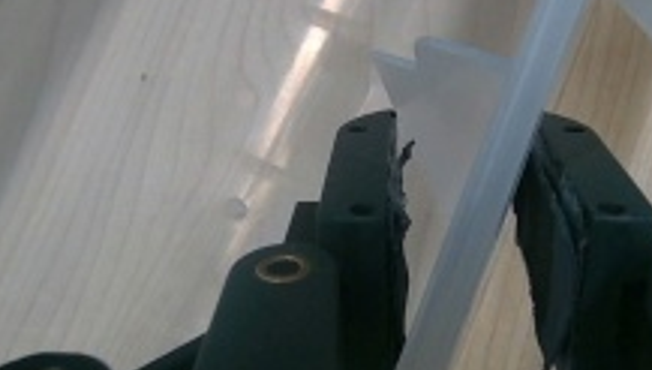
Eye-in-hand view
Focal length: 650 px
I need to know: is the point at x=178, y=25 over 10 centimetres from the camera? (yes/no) Yes
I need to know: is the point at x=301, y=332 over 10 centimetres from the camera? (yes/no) No
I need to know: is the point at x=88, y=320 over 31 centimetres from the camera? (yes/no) No
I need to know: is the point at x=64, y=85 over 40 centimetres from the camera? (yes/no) No
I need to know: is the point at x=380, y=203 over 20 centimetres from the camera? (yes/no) No
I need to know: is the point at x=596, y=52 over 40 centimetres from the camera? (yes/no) No
